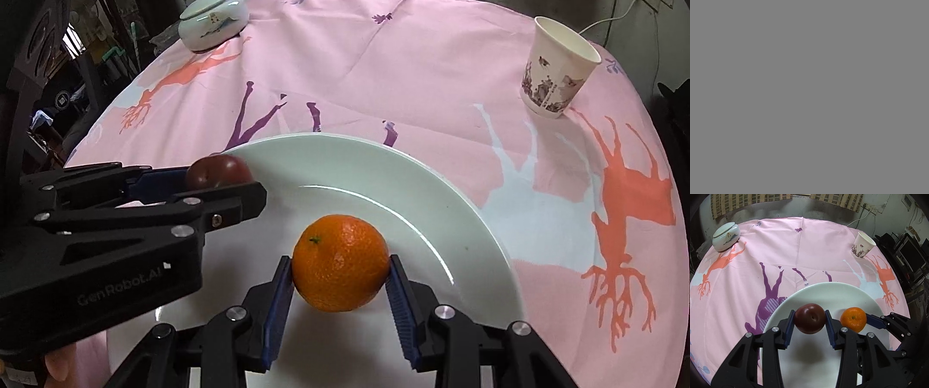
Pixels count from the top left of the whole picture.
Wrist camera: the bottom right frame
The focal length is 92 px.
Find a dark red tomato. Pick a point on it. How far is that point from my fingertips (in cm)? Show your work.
Where the fingertips would meet: at (809, 312), depth ≈ 13.1 cm
Dark red tomato: at (809, 318), depth ≈ 9.7 cm
Forward = object depth − fingertip depth = 9.7 − 13.1 = -3.4 cm
Right of the fingertips ≈ 0.0 cm
Down from the fingertips ≈ -0.2 cm
Total distance = √(forward² + right² + down²) = √((-3.4)² + 0.0² + (-0.2)²) = 3.4 cm
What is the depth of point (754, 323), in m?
0.14
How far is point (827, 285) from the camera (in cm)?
16.5
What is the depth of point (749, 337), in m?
0.06
